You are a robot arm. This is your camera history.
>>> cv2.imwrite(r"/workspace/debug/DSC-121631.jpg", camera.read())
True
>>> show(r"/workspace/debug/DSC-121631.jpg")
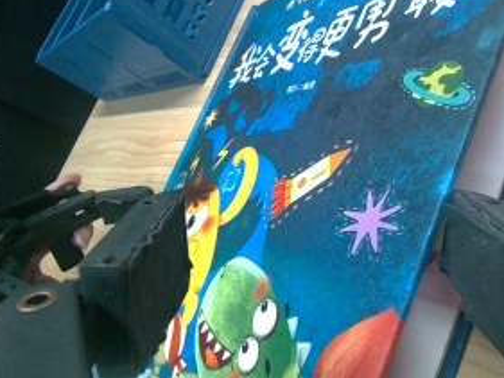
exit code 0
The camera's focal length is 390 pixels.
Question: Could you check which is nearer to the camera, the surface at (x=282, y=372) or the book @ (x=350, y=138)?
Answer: The surface at (x=282, y=372)

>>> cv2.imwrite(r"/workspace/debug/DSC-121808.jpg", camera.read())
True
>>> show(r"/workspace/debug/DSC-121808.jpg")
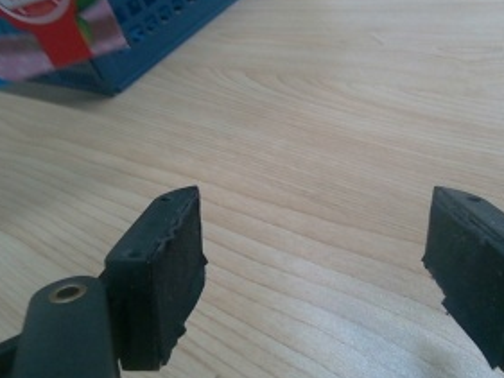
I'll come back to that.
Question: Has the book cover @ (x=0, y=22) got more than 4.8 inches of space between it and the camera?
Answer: Yep

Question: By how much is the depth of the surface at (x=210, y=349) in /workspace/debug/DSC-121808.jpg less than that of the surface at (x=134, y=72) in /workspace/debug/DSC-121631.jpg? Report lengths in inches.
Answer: 8.7 inches

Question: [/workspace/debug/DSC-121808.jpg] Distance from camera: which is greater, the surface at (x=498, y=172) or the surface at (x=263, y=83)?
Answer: The surface at (x=263, y=83)

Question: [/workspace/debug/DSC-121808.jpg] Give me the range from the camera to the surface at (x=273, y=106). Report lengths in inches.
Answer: About 9.8 inches

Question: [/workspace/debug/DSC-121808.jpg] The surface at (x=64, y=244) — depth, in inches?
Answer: About 8.5 inches

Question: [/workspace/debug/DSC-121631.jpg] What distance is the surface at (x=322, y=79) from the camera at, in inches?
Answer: About 7.8 inches

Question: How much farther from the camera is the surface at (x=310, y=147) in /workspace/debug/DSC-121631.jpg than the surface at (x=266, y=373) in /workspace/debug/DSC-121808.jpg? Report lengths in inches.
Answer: 1.7 inches

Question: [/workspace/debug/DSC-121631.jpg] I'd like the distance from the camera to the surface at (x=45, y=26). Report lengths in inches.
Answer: About 44.0 inches

